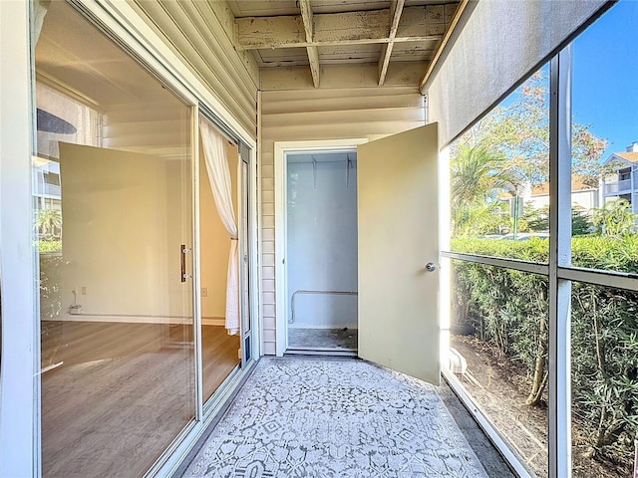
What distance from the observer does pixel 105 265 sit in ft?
9.29

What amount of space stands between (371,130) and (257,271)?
1.85 meters

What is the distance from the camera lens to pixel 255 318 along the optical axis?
118 inches

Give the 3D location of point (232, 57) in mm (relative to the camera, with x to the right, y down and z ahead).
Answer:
(-680, -1436, 2344)

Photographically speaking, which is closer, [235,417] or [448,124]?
[235,417]

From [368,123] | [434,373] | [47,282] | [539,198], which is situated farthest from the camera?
[368,123]

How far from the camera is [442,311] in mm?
2746

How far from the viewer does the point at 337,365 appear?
2850 mm

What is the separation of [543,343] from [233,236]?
243 centimetres

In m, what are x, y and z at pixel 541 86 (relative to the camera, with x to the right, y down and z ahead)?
(1.06, -0.73, 1.41)

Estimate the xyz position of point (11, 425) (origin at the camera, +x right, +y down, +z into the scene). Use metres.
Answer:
(-0.83, 0.50, 0.80)

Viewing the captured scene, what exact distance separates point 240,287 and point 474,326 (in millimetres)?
1969

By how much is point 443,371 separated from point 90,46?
3354 millimetres

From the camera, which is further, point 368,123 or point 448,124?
point 368,123

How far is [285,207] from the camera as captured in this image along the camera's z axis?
3174 mm

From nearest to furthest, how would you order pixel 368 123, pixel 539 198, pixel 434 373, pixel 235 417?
1. pixel 539 198
2. pixel 235 417
3. pixel 434 373
4. pixel 368 123

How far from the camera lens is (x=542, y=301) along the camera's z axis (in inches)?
55.5

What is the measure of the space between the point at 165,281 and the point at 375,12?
9.12 ft

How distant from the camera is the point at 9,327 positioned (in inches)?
31.8

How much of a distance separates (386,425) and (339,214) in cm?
265

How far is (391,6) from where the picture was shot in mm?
2199

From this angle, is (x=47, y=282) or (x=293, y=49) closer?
(x=47, y=282)

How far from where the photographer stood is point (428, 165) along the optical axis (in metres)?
2.51
